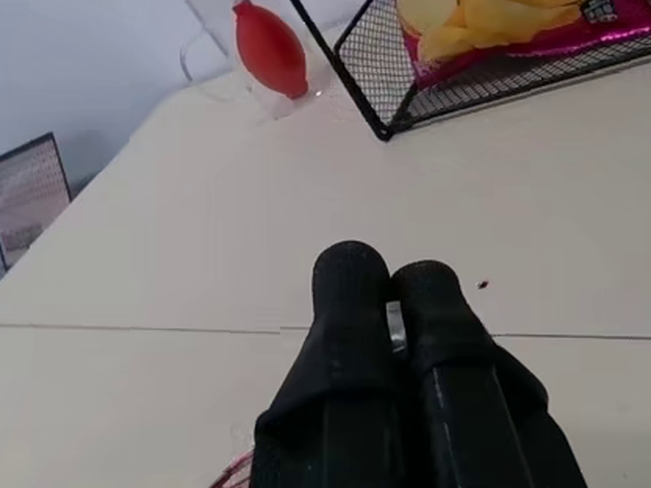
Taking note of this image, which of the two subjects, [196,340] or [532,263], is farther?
[196,340]

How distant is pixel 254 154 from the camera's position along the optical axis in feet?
1.633

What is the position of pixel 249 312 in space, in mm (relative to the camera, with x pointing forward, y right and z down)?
(329, -40, 36)

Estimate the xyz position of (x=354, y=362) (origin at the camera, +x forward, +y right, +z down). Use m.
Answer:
(0.071, 0.003, 0.014)

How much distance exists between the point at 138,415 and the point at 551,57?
0.950ft

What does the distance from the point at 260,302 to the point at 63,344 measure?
193 millimetres

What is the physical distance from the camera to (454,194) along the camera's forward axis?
11.97 inches

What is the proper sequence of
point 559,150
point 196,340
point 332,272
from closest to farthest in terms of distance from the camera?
point 332,272
point 559,150
point 196,340

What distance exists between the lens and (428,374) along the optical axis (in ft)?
0.232

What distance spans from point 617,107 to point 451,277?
0.230 m

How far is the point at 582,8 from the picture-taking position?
302mm

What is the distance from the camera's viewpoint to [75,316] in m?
0.464

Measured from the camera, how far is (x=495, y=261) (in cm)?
25.4

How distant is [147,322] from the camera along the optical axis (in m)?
0.388

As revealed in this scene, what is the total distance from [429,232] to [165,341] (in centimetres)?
16.8

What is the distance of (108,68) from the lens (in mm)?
866

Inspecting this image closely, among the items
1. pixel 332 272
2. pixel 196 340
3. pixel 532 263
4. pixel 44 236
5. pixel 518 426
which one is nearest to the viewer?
pixel 518 426

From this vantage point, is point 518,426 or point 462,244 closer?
point 518,426

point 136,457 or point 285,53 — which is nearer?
point 136,457

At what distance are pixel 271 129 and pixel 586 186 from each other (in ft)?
1.029

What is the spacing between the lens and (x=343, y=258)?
0.096 m

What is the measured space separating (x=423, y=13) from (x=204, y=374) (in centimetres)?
22.3

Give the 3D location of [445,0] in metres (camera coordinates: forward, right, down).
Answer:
(0.320, 0.062, -0.127)
